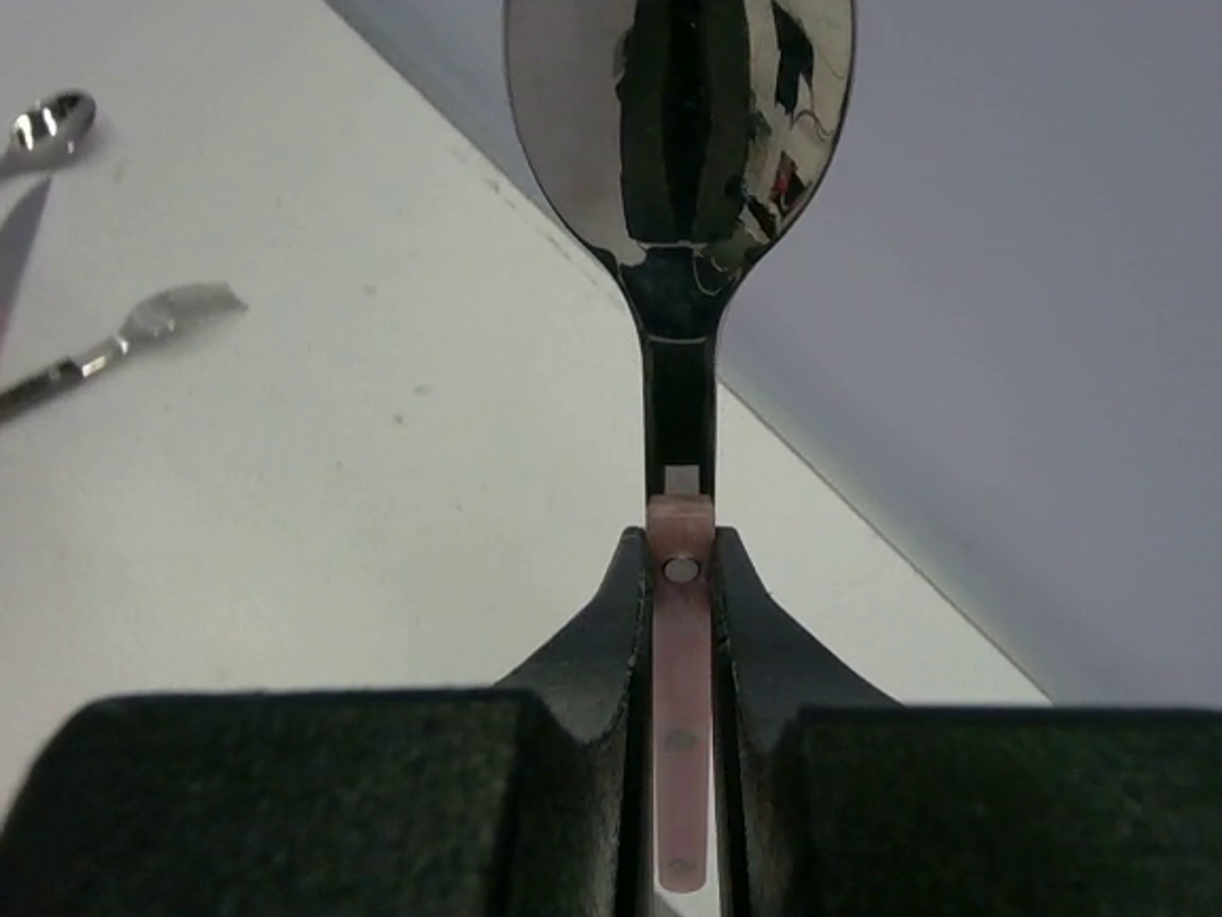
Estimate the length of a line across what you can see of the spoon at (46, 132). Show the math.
Physical size ~ 4.3 cm
Endpoints: (42, 101), (51, 168)
Apparent size = sqrt((51 - 42)**2 + (168 - 101)**2) = 68 px
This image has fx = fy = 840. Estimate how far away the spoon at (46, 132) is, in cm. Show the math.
Depth = focal length * physical size / apparent size = 840 * 4.3 / 68 = 53.1 cm
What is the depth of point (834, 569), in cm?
55.9
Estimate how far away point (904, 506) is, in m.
0.606
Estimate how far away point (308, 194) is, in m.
0.596
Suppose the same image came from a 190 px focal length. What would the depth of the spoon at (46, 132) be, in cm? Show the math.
Depth = focal length * physical size / apparent size = 190 * 4.3 / 68 = 12.0 cm
